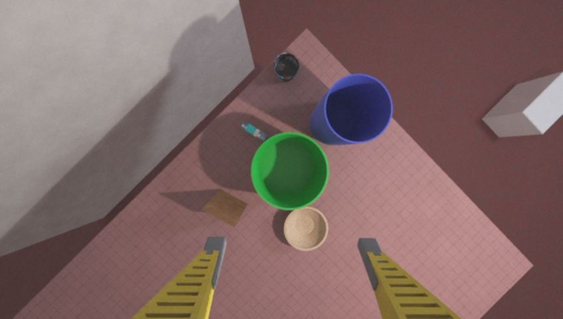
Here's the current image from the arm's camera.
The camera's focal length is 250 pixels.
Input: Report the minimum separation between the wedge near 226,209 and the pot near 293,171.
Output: 63 mm
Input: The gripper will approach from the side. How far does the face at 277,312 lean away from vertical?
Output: 90 degrees
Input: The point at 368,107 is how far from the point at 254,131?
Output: 260 mm
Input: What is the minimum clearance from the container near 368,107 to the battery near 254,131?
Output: 107 mm
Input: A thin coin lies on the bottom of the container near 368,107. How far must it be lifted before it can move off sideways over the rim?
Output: 192 mm
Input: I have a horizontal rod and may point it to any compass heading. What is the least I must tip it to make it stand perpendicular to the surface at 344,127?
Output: 90 degrees
